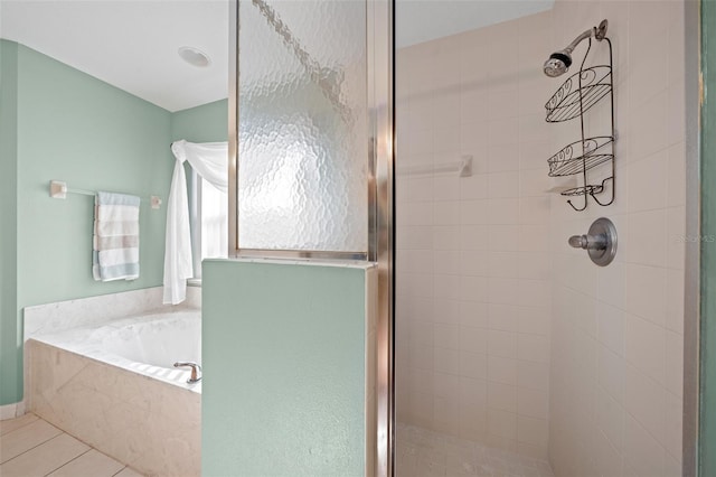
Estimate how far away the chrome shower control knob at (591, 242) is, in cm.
96.2
